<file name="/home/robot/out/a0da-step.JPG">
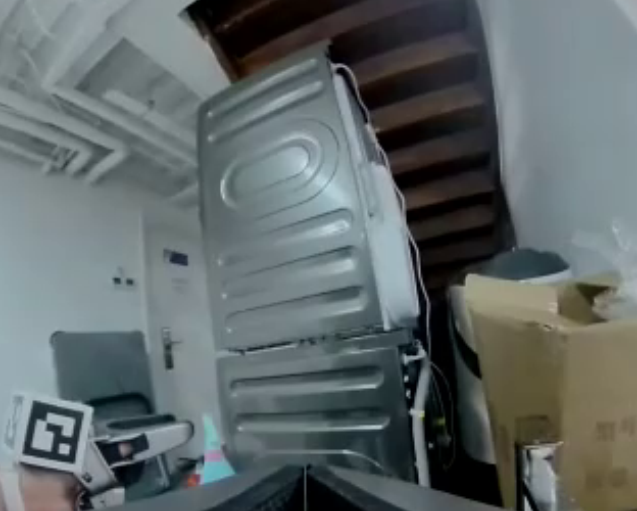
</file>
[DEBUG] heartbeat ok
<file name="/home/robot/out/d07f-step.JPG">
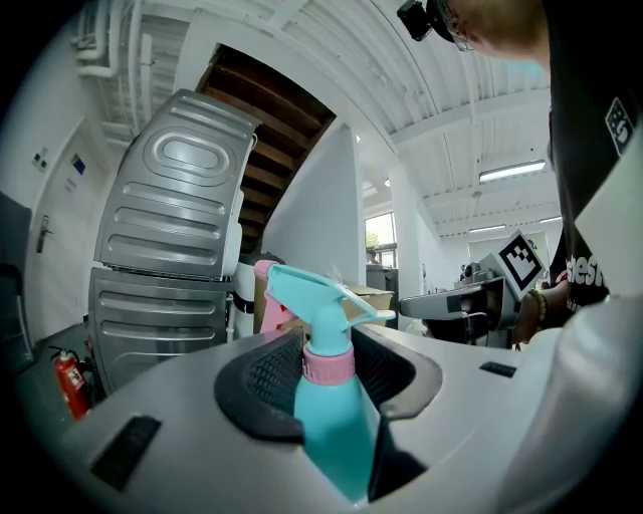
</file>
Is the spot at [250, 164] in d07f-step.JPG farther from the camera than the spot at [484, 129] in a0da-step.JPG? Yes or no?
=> no
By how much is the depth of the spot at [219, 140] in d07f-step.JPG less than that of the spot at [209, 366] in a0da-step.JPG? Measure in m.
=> 2.05
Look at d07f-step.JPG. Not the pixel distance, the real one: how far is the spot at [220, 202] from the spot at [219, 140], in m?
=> 0.30
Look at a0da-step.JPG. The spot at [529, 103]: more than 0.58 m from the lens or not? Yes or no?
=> yes
